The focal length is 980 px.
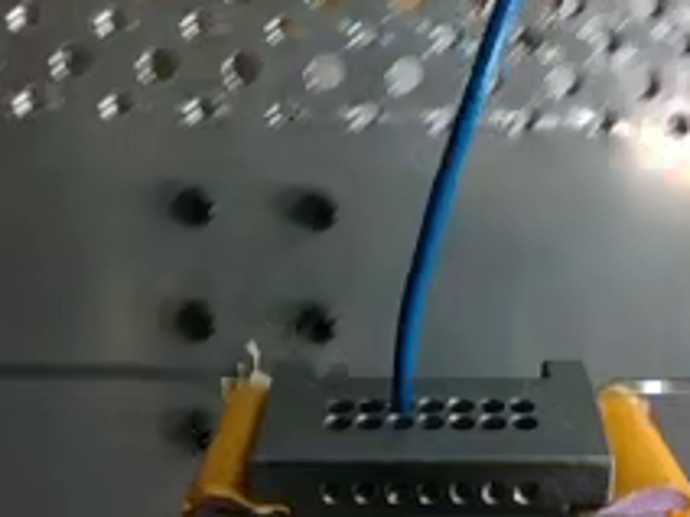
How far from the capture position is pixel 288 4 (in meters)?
0.239

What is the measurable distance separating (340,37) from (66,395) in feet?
0.376

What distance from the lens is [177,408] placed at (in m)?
0.258

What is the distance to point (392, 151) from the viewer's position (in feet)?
0.807

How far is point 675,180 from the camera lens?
9.78 inches

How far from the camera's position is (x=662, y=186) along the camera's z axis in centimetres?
24.9

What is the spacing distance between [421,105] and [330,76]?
2.4 cm

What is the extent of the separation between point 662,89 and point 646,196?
27 mm

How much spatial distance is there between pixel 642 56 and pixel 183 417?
5.89 inches

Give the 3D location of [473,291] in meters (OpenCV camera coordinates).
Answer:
(0.034, 0.008, 0.253)

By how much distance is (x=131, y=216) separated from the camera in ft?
0.815

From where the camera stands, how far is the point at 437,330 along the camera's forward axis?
0.838 ft

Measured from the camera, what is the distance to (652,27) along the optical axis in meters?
0.241

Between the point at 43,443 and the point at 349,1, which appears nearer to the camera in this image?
the point at 349,1

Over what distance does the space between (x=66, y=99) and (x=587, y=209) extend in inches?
5.19

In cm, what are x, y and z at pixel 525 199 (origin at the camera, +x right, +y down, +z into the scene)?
(4.6, -1.5, 24.9)

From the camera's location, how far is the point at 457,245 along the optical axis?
0.823 ft

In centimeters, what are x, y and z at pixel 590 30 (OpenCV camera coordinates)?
(6.1, -5.7, 24.1)

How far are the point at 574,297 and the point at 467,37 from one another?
2.87 inches
